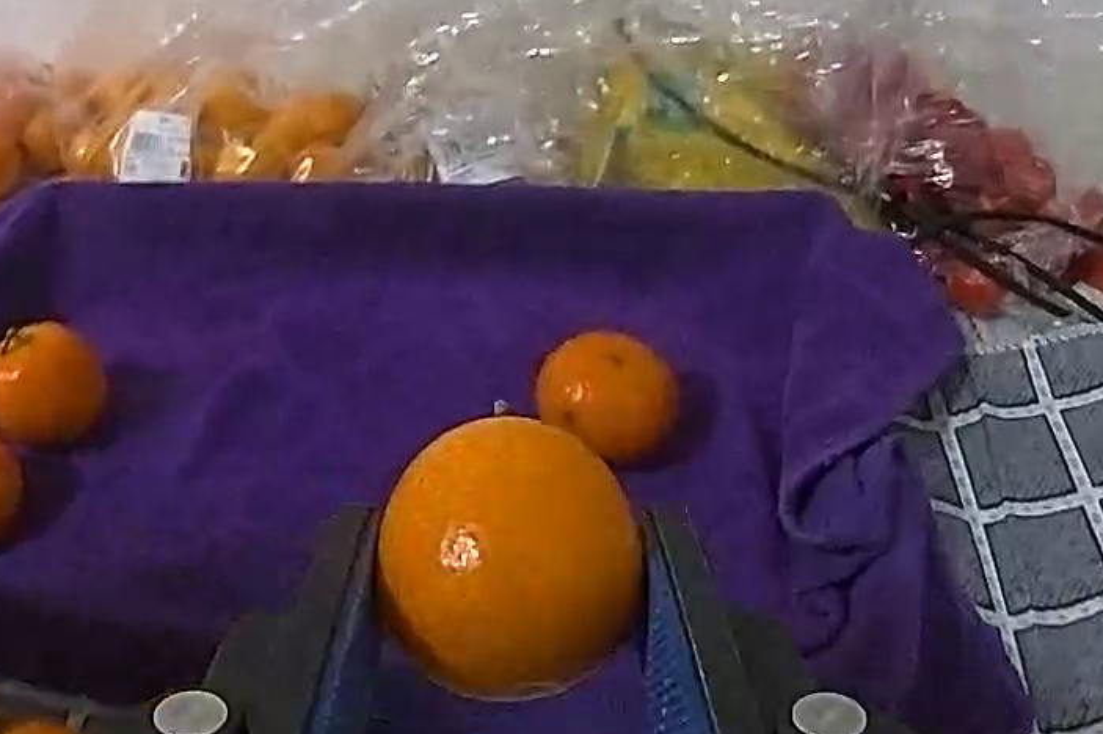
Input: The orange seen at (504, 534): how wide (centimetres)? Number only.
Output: 3.0
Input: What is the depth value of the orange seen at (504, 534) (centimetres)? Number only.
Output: 10.2
